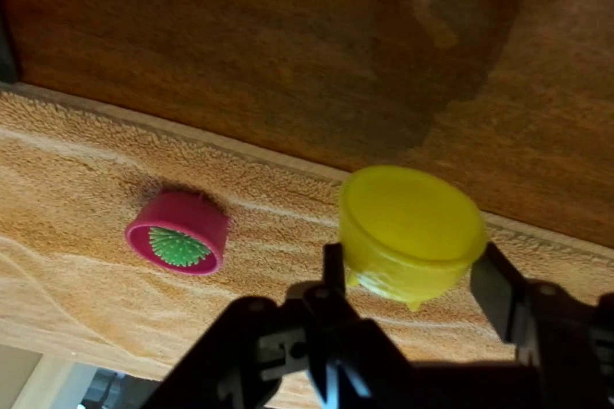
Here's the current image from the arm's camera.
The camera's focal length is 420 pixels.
**Question:** will need to grip the green spiky ball, how wide is it
Answer in cm.
**Answer:** 3.6

